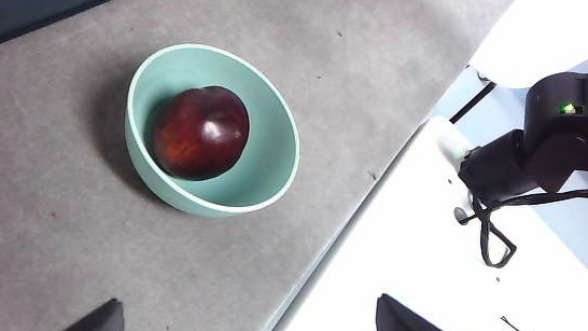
In a 1x2 grid whose cells are indexed by increasing x, which cell contains the round glossy dark maroon plum, column 1 or column 0?
column 0
Suppose someone pokes the round glossy dark maroon plum so it slides left in the picture; does it go away from the centre or toward the centre of the frame?
away from the centre
